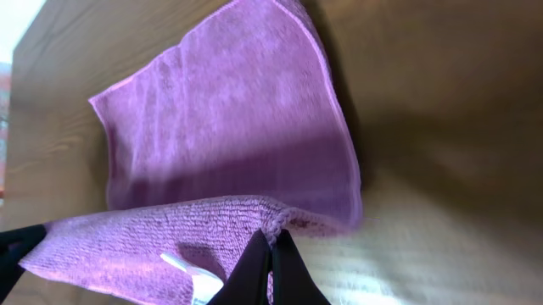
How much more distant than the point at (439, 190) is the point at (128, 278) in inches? 2.6 in.
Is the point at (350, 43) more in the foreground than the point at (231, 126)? Yes.
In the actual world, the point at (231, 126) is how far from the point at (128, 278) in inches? 5.2 in.
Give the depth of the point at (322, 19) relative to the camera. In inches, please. 6.8 in.
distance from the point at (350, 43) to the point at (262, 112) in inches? 2.8 in.
